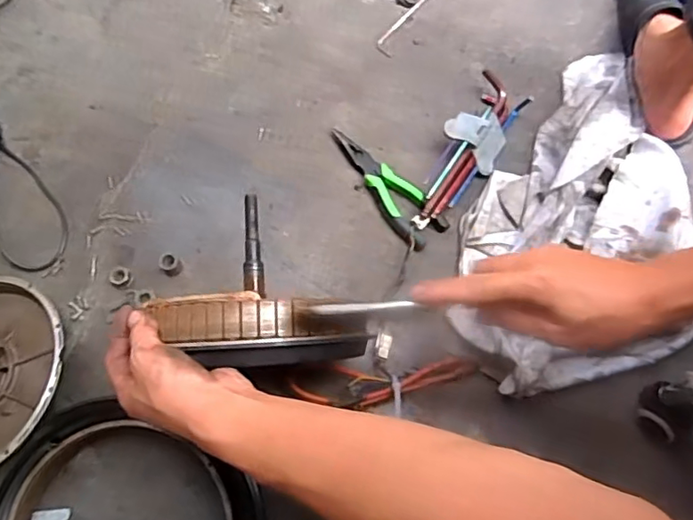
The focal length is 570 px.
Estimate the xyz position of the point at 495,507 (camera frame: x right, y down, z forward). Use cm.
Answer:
(7.2, 12.1, 27.4)

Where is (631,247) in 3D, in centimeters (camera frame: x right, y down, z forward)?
(32.4, -1.3, 65.6)

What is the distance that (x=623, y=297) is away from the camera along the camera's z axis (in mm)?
403

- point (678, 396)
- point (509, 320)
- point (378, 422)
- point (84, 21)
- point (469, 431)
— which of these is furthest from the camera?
point (84, 21)

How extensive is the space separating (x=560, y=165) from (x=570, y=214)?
2.46 inches

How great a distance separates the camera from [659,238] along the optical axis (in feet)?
2.151

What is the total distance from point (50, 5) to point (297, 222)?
47.8cm

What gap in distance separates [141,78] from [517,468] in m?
0.694

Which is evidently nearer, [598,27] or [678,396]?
[678,396]

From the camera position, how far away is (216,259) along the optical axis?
67.7 cm

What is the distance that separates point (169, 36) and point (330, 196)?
327 millimetres

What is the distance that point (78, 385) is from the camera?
0.619 metres

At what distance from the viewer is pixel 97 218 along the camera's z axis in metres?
0.696

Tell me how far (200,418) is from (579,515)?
0.773ft

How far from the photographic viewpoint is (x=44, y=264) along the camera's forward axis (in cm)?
67.3

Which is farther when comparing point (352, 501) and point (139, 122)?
point (139, 122)

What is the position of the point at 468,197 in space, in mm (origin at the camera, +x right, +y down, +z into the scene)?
(153, -79, 726)

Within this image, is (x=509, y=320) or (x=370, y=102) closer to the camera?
(x=509, y=320)

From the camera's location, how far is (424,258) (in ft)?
2.245

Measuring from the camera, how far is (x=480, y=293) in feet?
1.387

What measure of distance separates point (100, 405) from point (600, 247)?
0.564 meters

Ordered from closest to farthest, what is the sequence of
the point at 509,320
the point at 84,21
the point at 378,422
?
the point at 378,422, the point at 509,320, the point at 84,21

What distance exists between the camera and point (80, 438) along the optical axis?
0.567m
